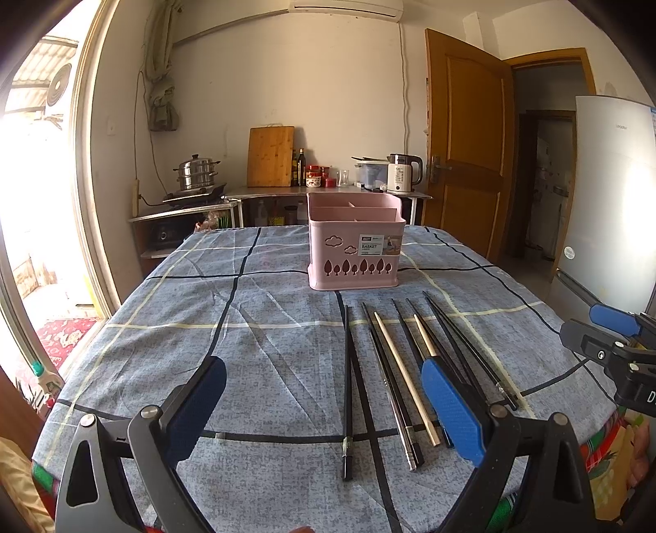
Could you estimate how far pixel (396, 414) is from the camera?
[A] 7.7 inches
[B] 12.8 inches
A
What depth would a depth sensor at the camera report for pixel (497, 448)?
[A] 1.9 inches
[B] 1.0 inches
A
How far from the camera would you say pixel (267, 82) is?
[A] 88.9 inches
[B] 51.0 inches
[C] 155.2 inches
B
